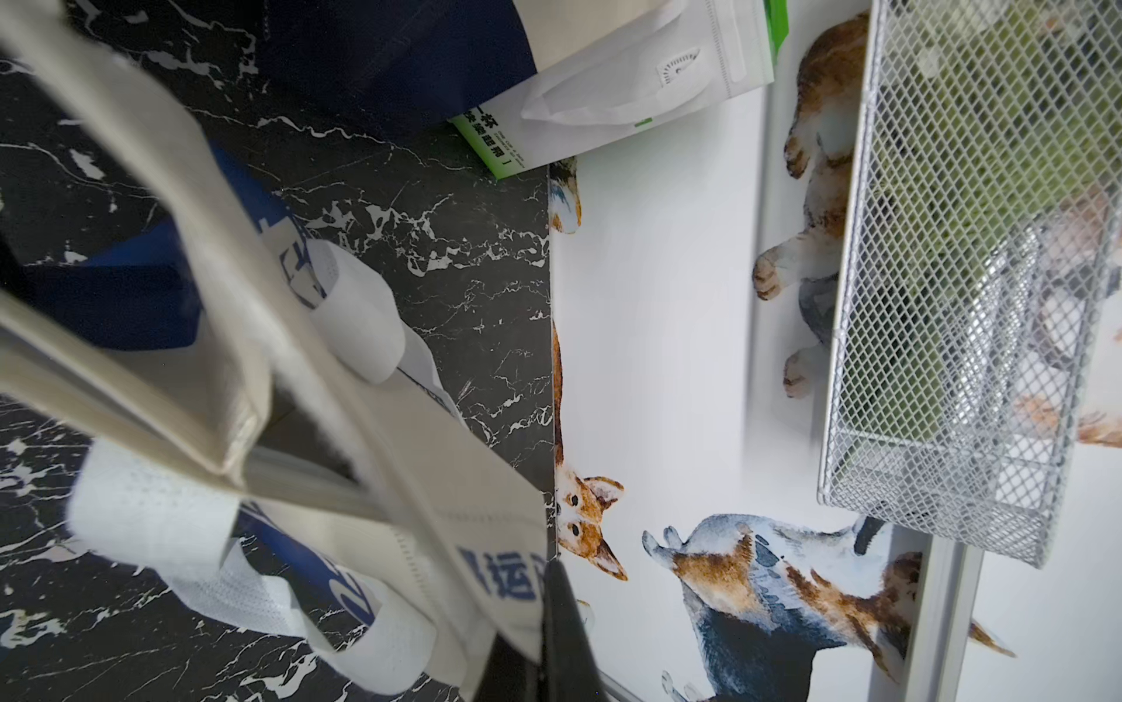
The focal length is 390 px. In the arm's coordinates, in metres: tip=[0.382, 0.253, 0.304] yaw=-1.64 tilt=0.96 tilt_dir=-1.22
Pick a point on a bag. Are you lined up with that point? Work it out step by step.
Bag: pixel (691, 54)
Going straight down, the gripper lands at: (220, 401)
Error right in the picture ≈ 0.209 m
Error up in the picture ≈ 0.216 m
Picture right, in the arm's axes = (cos(yaw), sin(yaw)) = (cos(-1.64), sin(-1.64)) = (-0.069, -0.998)
Picture up, in the arm's axes = (-sin(yaw), cos(yaw)) = (0.998, -0.069)
Move = error right · picture right + error up · picture up = 0.209 · (-0.069, -0.998) + 0.216 · (0.998, -0.069) = (0.201, -0.223) m
New position = tip + move = (0.382, 0.253) + (0.201, -0.223) = (0.583, 0.030) m
Length of the move = √(0.201² + (-0.223)²) = 0.300 m
Lined up (within 0.02 m)? 0.300 ≥ 0.02, so no
